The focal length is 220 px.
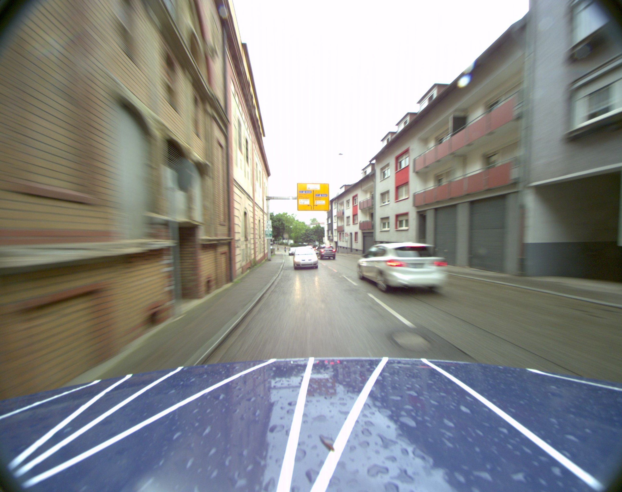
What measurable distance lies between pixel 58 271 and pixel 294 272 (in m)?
12.4

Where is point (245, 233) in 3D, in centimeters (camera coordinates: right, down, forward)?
(-410, -89, 1336)

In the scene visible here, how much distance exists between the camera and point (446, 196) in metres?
13.9

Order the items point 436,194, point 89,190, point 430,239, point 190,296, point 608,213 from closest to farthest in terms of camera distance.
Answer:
point 89,190
point 190,296
point 608,213
point 436,194
point 430,239

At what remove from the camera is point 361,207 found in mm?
29664

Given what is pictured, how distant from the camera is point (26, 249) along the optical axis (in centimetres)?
198

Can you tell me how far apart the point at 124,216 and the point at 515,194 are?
13835mm

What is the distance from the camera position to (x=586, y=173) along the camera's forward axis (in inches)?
286

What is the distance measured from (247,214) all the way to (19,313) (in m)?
11.9

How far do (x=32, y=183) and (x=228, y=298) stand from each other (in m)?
5.24

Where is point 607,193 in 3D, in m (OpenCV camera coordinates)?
(12.45, -2.32, 9.19)

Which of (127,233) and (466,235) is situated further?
(466,235)

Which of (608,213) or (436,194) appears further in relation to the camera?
(436,194)

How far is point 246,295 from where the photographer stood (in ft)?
23.9

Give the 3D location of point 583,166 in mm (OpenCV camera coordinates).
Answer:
(9149, -2763, 7372)

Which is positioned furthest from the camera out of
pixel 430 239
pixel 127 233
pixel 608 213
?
pixel 430 239

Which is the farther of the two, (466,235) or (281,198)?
(281,198)

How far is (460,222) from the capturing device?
1318cm

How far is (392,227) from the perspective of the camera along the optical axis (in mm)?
21918

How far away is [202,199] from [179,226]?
6.98 ft

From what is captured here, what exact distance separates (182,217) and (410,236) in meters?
17.6

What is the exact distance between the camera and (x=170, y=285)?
4.29m

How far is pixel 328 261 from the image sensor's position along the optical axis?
22.0 m
